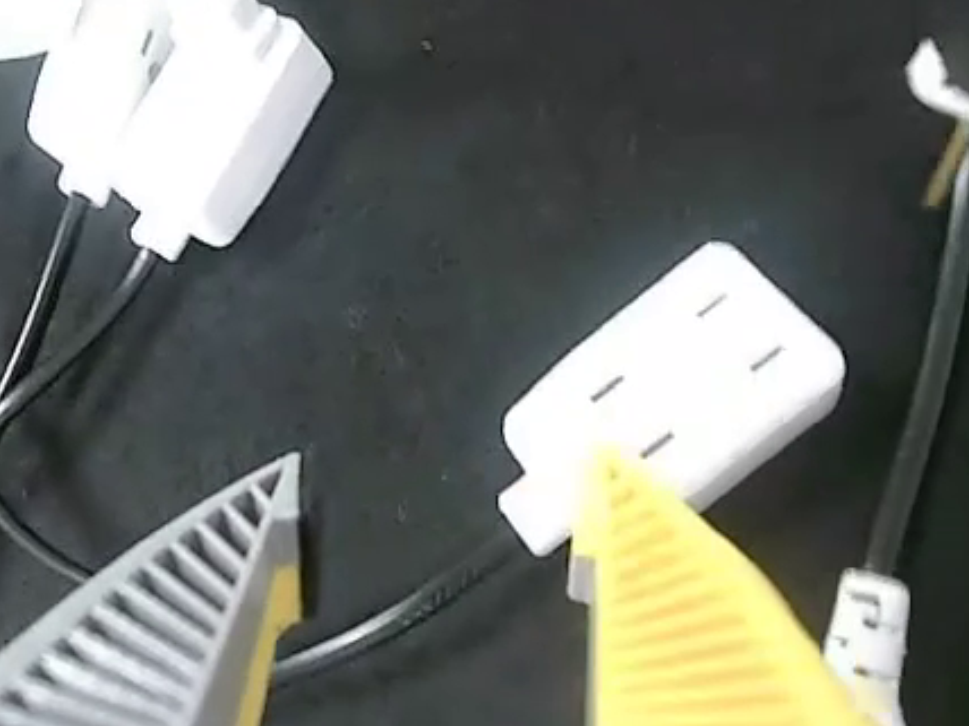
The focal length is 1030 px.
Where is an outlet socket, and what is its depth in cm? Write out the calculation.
Location: (680, 381)
Edge pixels: (514, 529), (795, 304)
Size in the image = sqrt((795 - 514)^2 + (529 - 304)^2) = 360 px
Physical size: about 5.8 cm
Depth = focal length * physical size / size in the image = 1030 * 5.8 / 360 = 16.6 cm
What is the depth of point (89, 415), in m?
0.227
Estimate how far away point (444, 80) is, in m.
0.224
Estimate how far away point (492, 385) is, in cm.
19.7
